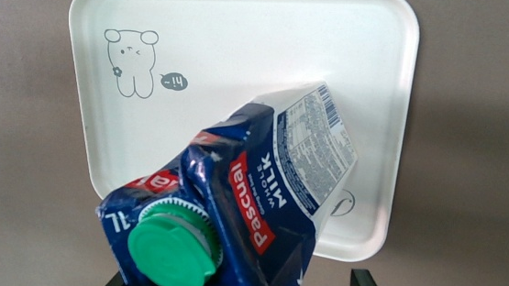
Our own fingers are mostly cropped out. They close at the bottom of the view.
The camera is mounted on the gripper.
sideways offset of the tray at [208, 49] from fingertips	4.3 centimeters to the left.
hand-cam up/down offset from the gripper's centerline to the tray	12.9 centimeters up.
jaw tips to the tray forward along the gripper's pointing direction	15.8 centimeters.
